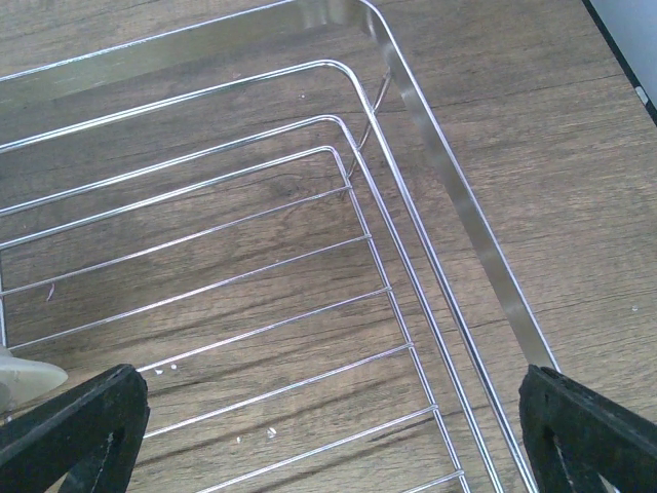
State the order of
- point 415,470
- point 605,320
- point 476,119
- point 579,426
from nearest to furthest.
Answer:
point 579,426 → point 415,470 → point 605,320 → point 476,119

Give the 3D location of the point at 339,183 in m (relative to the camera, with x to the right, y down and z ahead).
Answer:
(0.008, -0.040, 0.252)

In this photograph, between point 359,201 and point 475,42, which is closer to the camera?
point 359,201

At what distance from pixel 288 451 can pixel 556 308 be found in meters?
0.166

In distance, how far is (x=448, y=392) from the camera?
212mm

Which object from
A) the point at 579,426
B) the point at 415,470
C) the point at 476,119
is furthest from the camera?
the point at 476,119

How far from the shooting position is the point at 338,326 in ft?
0.737

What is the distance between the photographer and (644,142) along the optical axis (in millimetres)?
256

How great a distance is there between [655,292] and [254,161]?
250 mm

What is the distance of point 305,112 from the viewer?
0.881ft

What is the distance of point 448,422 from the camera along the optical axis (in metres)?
0.208

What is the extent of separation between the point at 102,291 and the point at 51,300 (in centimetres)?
3.0

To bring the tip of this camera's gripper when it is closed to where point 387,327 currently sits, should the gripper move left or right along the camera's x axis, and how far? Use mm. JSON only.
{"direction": "right", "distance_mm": 32}

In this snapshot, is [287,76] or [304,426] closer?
[304,426]

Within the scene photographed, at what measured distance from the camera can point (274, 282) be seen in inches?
9.17

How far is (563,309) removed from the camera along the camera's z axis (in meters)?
0.224

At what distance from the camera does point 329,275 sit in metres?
0.234

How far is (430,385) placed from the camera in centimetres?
21.4

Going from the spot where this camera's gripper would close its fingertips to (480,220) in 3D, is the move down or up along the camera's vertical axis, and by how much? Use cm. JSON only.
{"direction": "up", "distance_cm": 4.2}

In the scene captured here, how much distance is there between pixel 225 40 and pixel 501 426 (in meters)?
0.175

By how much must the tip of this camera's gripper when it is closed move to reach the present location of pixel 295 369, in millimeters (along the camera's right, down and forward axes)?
(-19, 32, 123)

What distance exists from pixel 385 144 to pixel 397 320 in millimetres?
102

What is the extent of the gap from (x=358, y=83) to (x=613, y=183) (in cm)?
18.2

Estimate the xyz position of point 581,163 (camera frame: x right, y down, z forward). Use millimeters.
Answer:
(162, -53, 252)

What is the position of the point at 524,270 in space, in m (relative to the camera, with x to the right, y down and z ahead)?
(0.115, 0.014, 0.232)

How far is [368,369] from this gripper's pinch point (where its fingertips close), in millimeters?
128

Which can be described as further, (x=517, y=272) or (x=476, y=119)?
(x=476, y=119)
